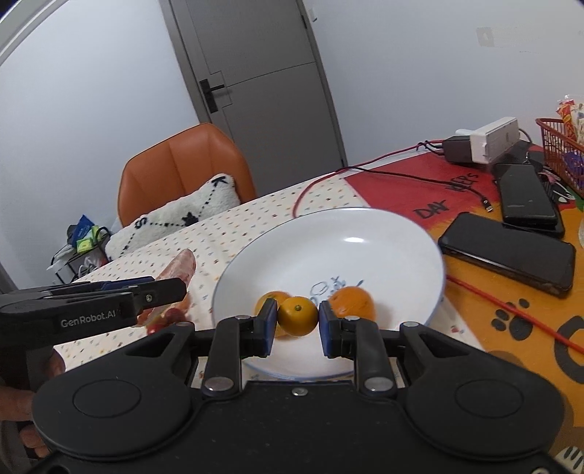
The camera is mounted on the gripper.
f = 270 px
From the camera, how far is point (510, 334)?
16.0 cm

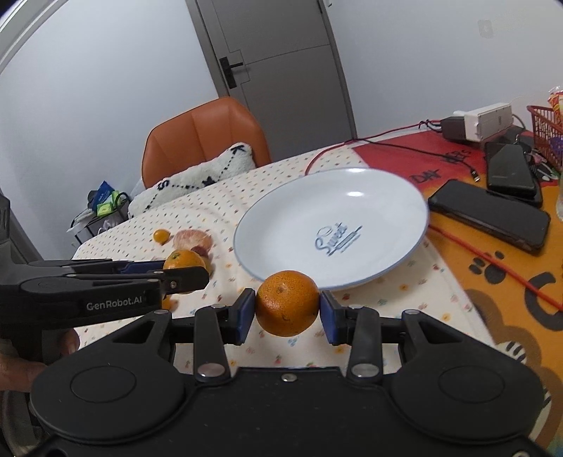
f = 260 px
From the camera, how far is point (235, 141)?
89.6 cm

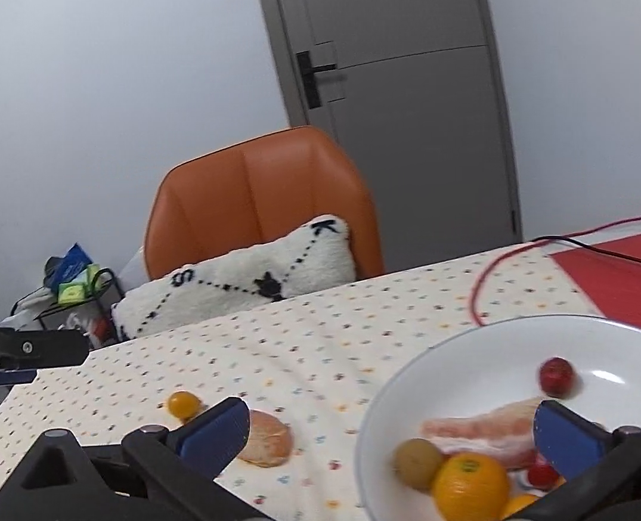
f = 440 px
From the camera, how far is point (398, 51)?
162.2 cm

